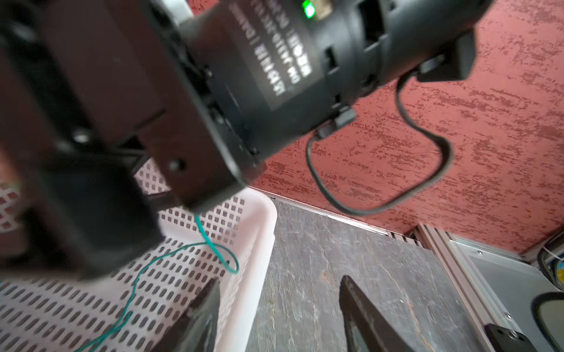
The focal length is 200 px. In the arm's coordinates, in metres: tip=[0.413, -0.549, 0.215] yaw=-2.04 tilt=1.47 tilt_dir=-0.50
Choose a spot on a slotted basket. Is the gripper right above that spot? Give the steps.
Slotted basket: pixel (55, 314)
Where the gripper would land: below the picture
Error right in the picture ≈ -0.200 m
Error up in the picture ≈ 0.049 m
Picture right, in the arm's axes = (cos(yaw), sin(yaw)) = (cos(-2.04), sin(-2.04)) = (-0.452, -0.892)
Picture up, in the arm's axes = (-sin(yaw), cos(yaw)) = (0.892, -0.452)
Move = error right * picture right + error up * picture up = -0.200 * (-0.452, -0.892) + 0.049 * (0.892, -0.452) = (0.134, 0.156) m
New position = tip + move = (0.413, -0.549) + (0.134, 0.156) = (0.547, -0.393) m
Distance to move = sqrt(0.134^2 + 0.156^2) = 0.206 m
Lined up (within 0.02 m)? 0.206 >= 0.02, so no
